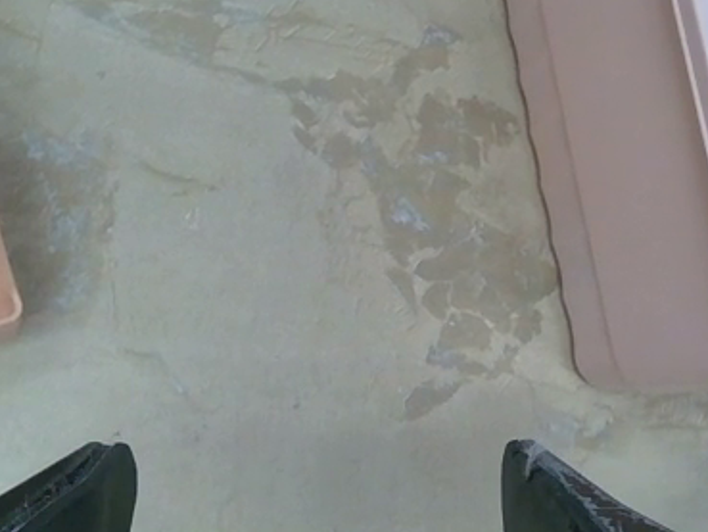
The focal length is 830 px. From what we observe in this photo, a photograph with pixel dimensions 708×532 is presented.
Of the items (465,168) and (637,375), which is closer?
(637,375)

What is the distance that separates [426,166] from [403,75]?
0.048 meters

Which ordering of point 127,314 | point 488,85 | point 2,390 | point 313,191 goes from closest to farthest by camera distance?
point 2,390 < point 127,314 < point 313,191 < point 488,85

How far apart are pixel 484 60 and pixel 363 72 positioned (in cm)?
7.3

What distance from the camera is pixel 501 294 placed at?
0.415 m

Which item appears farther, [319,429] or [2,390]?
[319,429]

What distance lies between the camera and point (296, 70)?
400 millimetres

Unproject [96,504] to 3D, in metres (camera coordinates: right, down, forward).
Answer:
(-0.039, 0.036, 0.123)

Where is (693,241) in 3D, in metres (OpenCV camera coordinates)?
(0.131, -0.009, 0.317)

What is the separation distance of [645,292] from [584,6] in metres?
0.132

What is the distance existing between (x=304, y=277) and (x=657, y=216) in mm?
154

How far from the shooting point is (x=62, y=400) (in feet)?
1.064

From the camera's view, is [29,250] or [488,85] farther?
[488,85]

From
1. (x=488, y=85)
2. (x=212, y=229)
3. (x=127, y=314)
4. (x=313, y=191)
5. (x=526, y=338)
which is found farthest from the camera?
(x=488, y=85)

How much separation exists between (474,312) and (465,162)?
3.06 inches

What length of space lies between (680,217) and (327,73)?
0.587 feet

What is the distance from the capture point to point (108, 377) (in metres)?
0.333

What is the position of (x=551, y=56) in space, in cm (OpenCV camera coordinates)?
(9.7, -10.2, 41.0)

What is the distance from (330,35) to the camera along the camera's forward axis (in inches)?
16.21

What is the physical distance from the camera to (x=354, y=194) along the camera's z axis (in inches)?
15.59

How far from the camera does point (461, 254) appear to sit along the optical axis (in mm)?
411

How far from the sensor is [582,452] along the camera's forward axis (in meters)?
0.411

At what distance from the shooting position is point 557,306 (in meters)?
0.426
